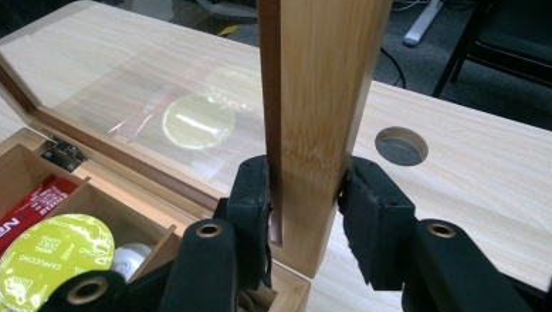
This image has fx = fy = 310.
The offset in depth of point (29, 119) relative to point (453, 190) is -5.4 cm.
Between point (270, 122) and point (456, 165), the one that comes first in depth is point (270, 122).
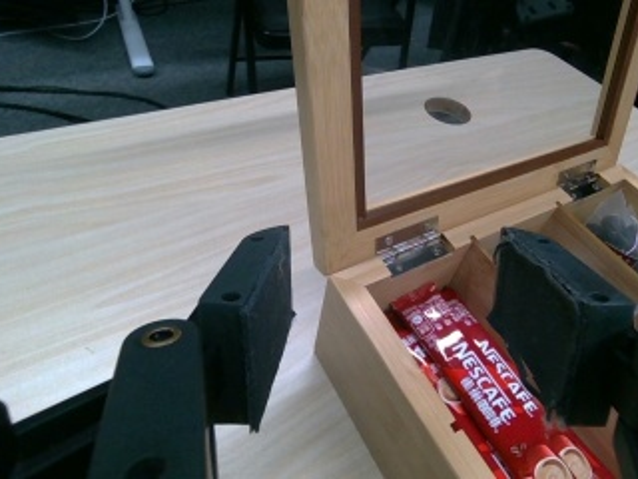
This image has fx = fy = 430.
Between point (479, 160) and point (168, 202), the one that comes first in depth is point (479, 160).
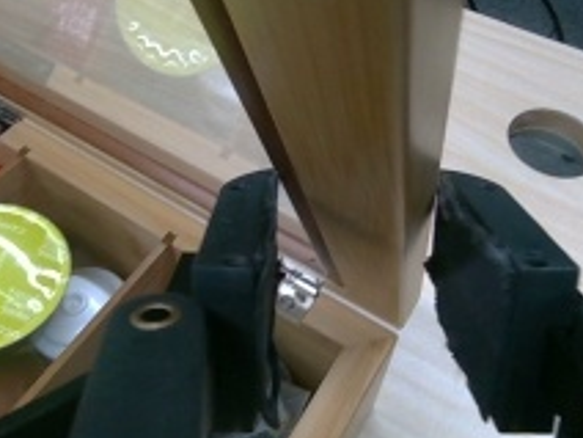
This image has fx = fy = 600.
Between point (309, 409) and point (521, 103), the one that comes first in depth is point (309, 409).
